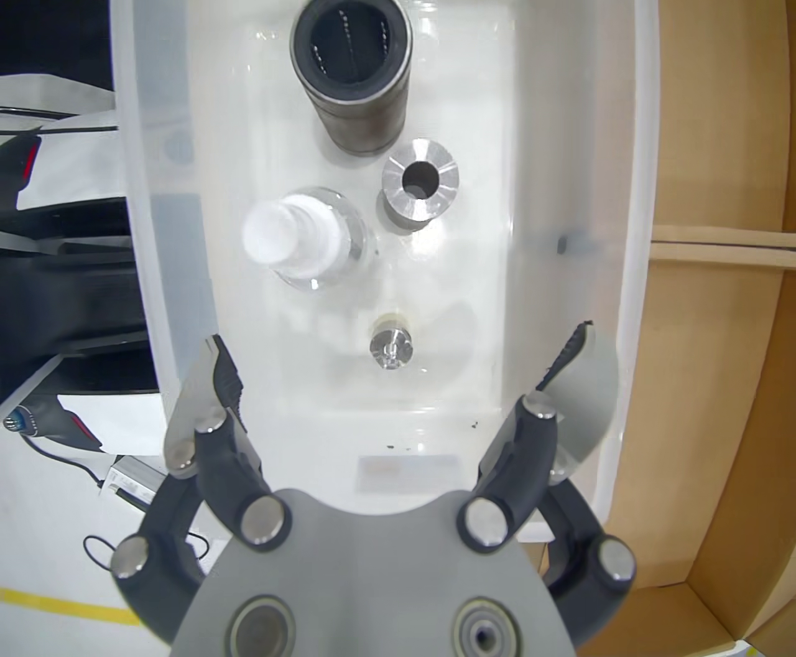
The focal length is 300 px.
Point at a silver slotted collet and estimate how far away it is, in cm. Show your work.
Position in the image: (418, 186)
Opposite edges: (385, 201), (455, 163)
Size in the image = √((455 - 385)² + (201 - 163)²) = 80 px
True size ≈ 3.9 cm
Depth = focal length · true size / size in the image = 300 · 3.9 / 80 = 14.6 cm
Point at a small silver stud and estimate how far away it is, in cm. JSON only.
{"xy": [390, 348], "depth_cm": 17.6}
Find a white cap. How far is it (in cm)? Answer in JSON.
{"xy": [298, 241], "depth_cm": 7.2}
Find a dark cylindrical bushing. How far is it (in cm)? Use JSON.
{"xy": [351, 74], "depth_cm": 15.2}
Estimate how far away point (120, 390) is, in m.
0.483
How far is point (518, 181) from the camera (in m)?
0.188
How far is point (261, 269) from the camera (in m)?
0.207
